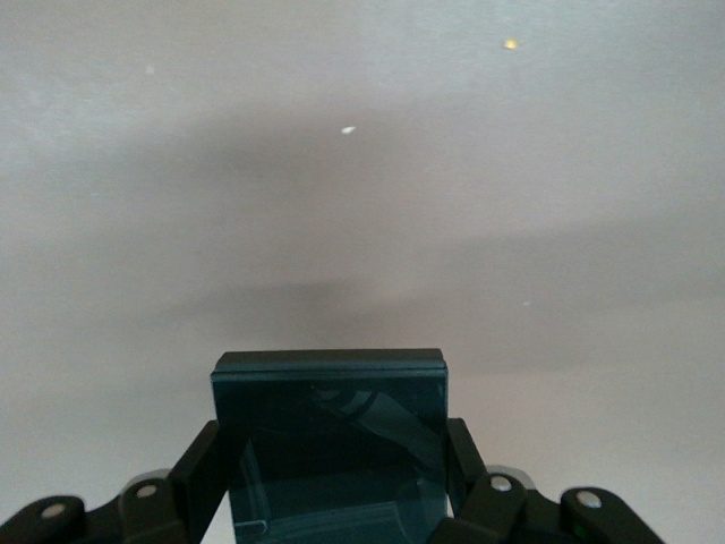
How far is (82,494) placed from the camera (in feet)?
1.07

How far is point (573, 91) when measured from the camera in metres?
0.20

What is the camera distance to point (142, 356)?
27.3cm

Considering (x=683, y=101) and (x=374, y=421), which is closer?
(x=374, y=421)

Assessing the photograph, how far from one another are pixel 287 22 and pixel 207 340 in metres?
0.18

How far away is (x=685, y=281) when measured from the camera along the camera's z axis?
23.8 cm

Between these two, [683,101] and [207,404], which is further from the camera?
[207,404]

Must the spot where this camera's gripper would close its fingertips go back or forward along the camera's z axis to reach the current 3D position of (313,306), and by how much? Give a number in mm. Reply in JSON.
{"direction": "forward", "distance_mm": 90}

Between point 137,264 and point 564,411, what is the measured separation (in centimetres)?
27.4

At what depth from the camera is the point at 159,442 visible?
0.30 metres

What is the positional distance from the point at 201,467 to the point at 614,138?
22.4 centimetres

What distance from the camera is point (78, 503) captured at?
0.346 ft

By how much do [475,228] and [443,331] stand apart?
64 mm

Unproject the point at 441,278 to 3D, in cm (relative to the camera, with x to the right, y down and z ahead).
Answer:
(4.2, 0.2, 24.3)

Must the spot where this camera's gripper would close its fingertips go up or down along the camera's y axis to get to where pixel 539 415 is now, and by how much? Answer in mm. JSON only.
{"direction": "down", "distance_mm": 31}

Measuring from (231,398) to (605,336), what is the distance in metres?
0.22

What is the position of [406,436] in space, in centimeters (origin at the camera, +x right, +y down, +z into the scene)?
(1.3, 5.0, 13.4)

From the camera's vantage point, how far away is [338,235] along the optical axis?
235 millimetres

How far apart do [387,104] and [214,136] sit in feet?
0.29

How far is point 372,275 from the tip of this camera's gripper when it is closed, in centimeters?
10.1

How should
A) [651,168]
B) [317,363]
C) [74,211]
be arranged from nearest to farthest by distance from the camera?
1. [317,363]
2. [651,168]
3. [74,211]

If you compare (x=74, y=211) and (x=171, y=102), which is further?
(x=74, y=211)

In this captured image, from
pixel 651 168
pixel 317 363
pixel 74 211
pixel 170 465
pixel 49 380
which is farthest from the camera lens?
pixel 170 465

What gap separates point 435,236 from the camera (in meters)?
0.23

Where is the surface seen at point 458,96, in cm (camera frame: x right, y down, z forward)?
(4.4, -8.3, 20.6)

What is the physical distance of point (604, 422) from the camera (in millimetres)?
278

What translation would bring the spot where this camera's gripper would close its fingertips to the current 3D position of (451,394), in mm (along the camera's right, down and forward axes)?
(65, 16, 111)
